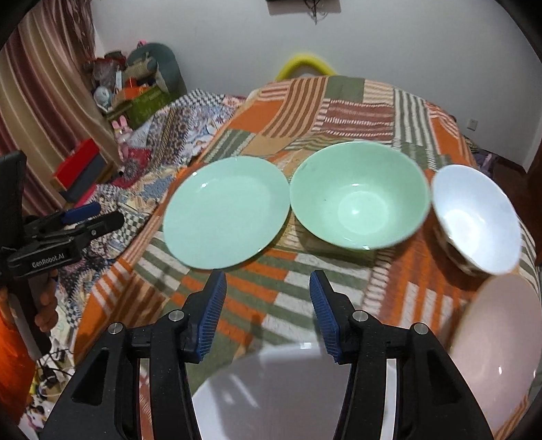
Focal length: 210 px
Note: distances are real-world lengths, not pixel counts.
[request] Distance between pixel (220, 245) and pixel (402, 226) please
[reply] 20.6 centimetres
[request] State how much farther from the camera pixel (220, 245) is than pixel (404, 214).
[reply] 7.2 centimetres
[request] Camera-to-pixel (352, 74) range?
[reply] 103.6 centimetres
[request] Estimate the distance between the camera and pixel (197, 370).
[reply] 16.6 centimetres
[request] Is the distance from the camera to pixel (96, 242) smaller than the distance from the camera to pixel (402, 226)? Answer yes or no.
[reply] No
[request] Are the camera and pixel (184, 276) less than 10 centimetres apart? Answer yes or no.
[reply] No
